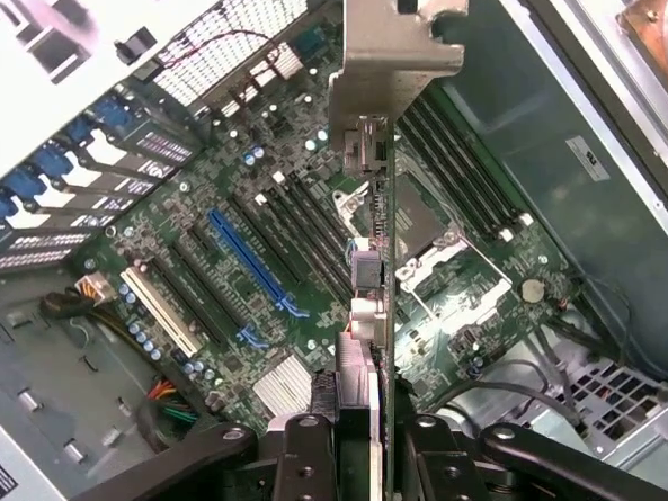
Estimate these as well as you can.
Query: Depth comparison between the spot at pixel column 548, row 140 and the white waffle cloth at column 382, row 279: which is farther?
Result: I can't tell, because I don't see any white waffle cloth.
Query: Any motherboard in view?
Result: Yes.
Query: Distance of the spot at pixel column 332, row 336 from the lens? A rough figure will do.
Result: 366 millimeters.
